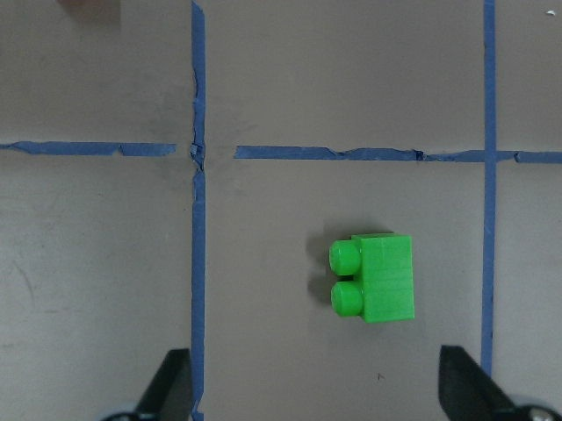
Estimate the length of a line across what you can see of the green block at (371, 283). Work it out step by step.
Real size ≈ 6.4 cm
Opposite edges: (369, 234), (373, 322)
Size in pixels = √((373 - 369)² + (322 - 234)²) = 88 px
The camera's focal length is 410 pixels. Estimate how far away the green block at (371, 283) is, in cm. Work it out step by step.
Depth = focal length · real size / size in pixels = 410 · 6.4 / 88 = 29.8 cm
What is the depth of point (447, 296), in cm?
33.8
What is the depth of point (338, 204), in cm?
32.7
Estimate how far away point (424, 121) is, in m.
0.33
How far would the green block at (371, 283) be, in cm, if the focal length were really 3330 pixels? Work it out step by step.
Depth = focal length · real size / size in pixels = 3330 · 6.4 / 88 = 242.2 cm
